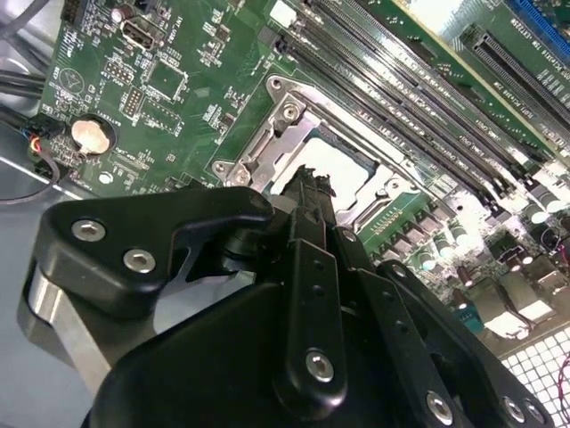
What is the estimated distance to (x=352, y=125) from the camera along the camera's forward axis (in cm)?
17.7

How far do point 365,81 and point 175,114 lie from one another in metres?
0.096

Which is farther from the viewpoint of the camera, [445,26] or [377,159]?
[377,159]

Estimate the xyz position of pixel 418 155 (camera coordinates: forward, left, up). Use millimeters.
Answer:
(185, -71, 30)

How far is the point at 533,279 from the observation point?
21.4 cm

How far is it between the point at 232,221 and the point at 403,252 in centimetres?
15.5

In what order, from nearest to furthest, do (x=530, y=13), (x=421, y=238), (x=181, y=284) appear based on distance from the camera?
(x=181, y=284)
(x=530, y=13)
(x=421, y=238)

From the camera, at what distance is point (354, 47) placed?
0.512 ft

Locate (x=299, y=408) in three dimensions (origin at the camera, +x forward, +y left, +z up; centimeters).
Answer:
(5.9, -0.3, -3.3)

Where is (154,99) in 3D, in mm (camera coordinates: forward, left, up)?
(178, 65, 57)

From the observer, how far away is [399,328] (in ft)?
0.272

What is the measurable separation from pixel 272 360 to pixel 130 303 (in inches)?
1.16

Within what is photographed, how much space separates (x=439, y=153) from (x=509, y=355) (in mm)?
141

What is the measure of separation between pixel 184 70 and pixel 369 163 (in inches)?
4.07

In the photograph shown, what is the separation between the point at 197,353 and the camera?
6.2 cm

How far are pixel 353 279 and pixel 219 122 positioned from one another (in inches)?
4.66

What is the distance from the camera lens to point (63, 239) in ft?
0.217

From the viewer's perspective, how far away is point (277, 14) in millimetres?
138

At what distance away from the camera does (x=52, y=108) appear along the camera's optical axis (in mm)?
184

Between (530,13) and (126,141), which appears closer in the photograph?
(530,13)

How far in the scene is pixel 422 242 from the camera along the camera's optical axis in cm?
21.9

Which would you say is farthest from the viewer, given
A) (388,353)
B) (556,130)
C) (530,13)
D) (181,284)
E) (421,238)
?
(421,238)

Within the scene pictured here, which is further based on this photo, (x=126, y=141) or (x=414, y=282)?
(x=126, y=141)
